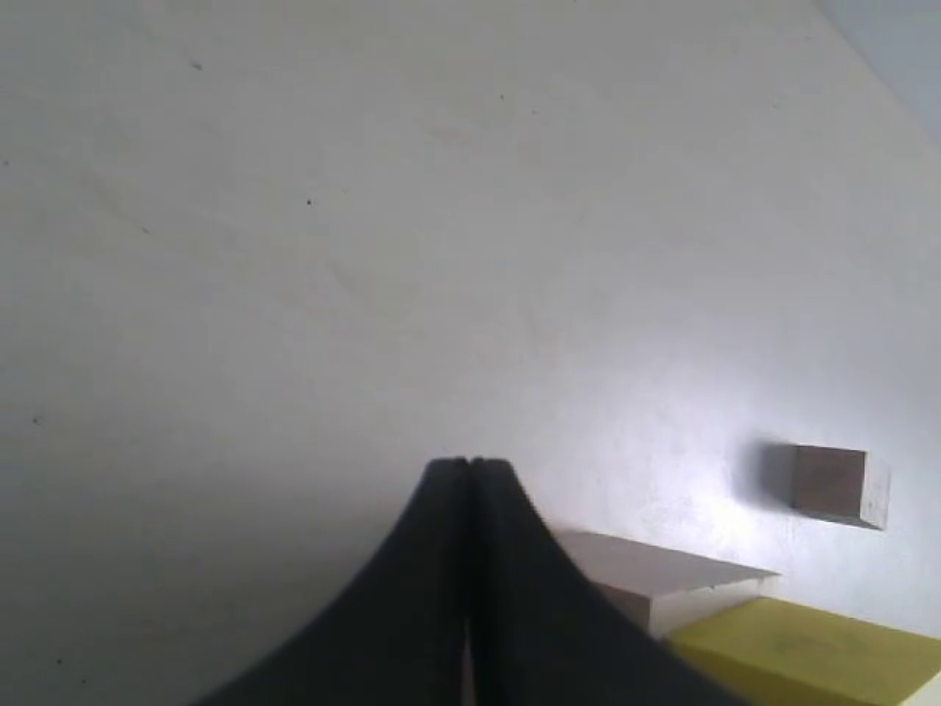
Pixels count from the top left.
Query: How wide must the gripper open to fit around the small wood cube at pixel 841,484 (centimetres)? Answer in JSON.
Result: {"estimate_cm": 5.4}
